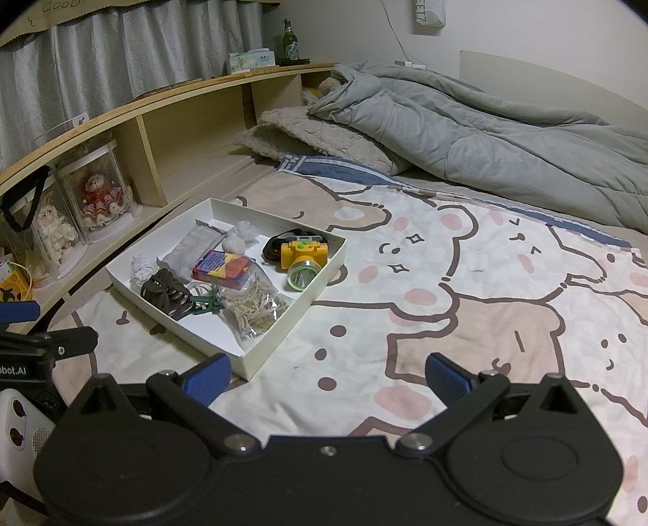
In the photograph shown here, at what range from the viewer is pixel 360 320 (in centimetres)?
40.2

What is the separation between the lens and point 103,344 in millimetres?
341

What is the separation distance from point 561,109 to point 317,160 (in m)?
0.928

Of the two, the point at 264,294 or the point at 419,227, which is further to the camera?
the point at 419,227

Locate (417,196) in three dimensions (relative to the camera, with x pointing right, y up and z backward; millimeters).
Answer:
(192, 193, -635)

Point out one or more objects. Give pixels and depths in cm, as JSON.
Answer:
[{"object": "grey duvet", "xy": [485, 134], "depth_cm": 73.0}]

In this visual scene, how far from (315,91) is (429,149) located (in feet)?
2.532

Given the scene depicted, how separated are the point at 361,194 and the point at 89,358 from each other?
63.0cm

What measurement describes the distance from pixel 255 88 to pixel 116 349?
3.801 feet

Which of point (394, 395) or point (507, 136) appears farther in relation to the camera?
point (507, 136)

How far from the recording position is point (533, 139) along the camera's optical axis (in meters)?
0.659

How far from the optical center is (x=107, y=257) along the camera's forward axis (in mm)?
570

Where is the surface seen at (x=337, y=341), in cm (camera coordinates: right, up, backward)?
(0.9, -7.3, -37.7)

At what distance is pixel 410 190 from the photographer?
640mm

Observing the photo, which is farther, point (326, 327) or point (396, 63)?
point (396, 63)

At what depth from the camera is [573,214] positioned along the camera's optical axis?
0.608 m

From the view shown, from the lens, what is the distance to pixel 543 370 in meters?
0.302

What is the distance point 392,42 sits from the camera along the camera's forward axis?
98.0cm
